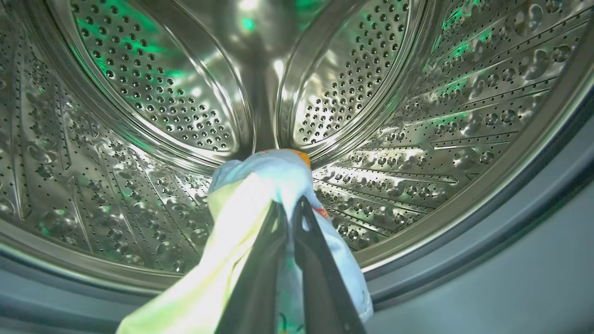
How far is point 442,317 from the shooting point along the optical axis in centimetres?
14.0

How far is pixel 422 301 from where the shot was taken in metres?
0.152
